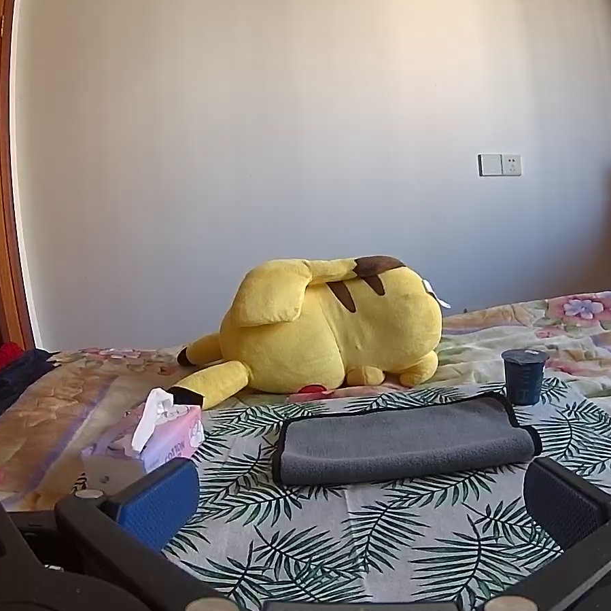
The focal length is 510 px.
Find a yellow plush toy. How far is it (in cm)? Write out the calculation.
Pixel: (301, 323)
Edges: (299, 259), (312, 384)
Size in the image = √((312 − 299)² + (384 − 259)²) = 126 px
True size ≈ 21.4 cm
Distance from the camera = focal length × true size ÷ size in the image = 510 × 21.4 ÷ 126 = 86.6 cm
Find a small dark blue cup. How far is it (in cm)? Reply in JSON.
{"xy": [524, 366], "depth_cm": 66.6}
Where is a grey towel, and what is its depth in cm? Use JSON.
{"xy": [471, 433], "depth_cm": 59.1}
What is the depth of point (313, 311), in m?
0.834
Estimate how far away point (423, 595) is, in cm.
34.3
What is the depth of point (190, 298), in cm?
182.8
